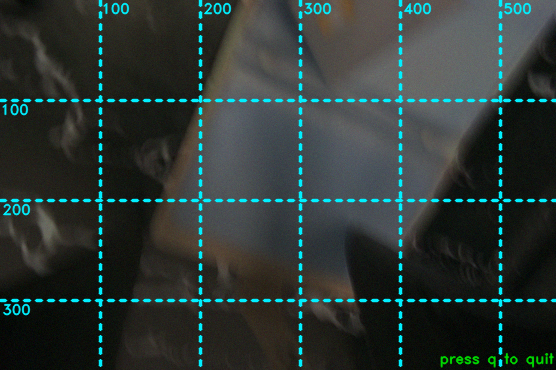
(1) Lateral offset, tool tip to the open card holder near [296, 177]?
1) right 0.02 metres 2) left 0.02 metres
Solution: 1
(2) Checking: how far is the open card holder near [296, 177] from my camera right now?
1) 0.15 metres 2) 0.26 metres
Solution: 1
